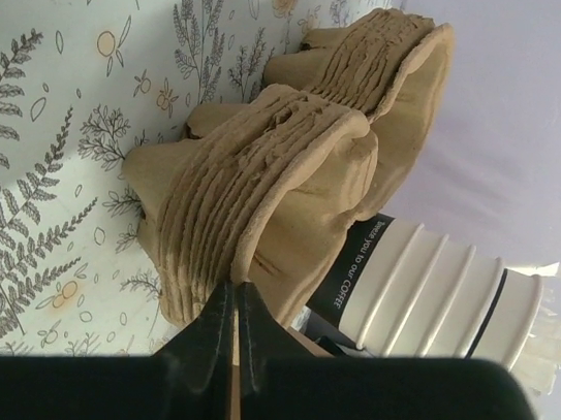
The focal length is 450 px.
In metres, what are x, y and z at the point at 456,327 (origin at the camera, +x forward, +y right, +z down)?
(0.241, 0.092, 0.062)

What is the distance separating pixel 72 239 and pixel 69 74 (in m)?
0.069

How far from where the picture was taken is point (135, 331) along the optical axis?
25.5 cm

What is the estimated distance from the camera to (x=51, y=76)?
0.448 ft

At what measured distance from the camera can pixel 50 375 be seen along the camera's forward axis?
0.103 feet

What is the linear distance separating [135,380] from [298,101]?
0.460ft

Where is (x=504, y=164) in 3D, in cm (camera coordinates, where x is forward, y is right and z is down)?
(45.0, 21.8, -4.5)

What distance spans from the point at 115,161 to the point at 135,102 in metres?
0.026

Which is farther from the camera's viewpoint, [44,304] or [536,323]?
[536,323]

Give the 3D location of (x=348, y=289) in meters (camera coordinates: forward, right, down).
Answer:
(0.268, 0.040, 0.047)

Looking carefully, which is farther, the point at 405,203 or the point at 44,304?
the point at 405,203

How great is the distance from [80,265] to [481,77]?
1.266 ft

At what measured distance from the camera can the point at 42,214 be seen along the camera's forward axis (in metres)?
0.158

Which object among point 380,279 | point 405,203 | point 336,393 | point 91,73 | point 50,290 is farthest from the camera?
point 405,203

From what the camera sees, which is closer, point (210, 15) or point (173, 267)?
point (173, 267)

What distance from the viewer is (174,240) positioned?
0.148m

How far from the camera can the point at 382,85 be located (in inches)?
7.63

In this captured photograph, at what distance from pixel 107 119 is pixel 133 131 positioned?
0.017 meters

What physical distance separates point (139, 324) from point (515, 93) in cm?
37.4

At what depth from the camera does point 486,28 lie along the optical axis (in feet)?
1.302

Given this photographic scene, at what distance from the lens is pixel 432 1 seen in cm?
40.6

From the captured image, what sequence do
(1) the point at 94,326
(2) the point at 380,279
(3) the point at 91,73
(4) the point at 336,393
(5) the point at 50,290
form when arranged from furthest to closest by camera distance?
(2) the point at 380,279 > (1) the point at 94,326 > (5) the point at 50,290 > (3) the point at 91,73 > (4) the point at 336,393

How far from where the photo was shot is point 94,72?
0.151m
